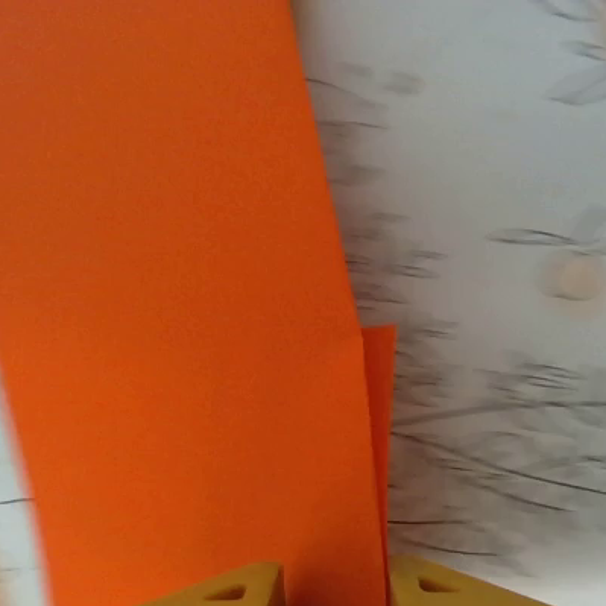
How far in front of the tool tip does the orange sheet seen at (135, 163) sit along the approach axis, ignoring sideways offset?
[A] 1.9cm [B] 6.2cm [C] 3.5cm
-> B
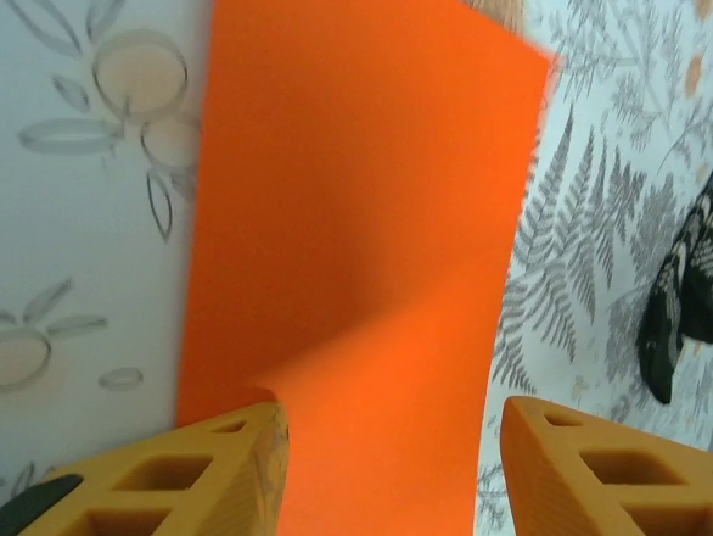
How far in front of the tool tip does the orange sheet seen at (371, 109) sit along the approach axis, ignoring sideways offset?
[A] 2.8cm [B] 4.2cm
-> A
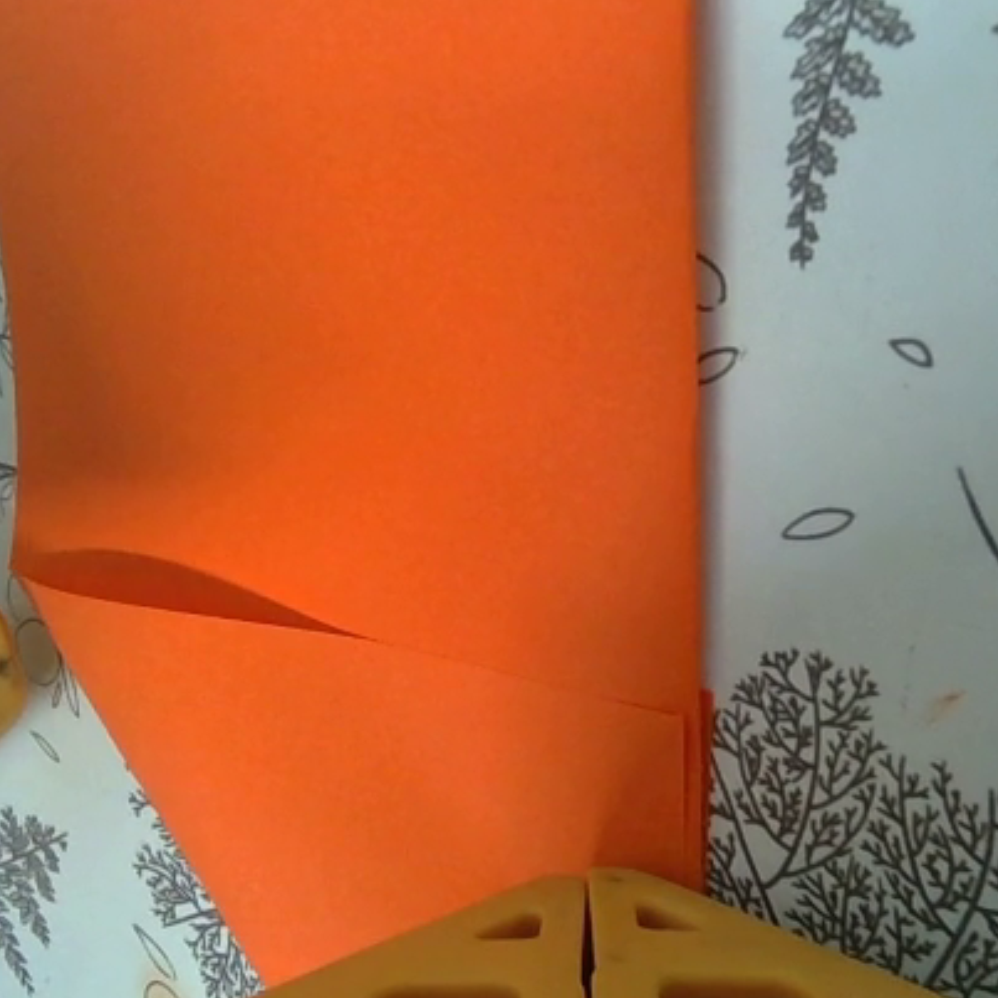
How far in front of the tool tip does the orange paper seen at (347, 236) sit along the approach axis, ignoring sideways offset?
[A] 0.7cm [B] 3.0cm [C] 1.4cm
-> B
